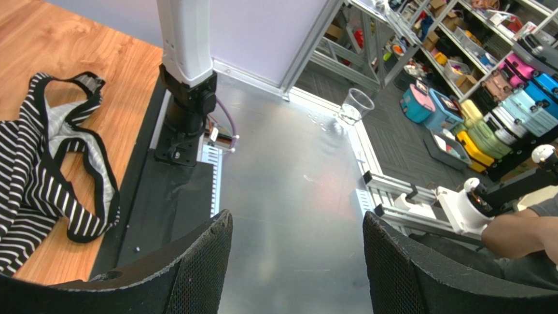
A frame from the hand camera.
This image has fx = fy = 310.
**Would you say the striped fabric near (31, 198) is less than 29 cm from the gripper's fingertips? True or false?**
False.

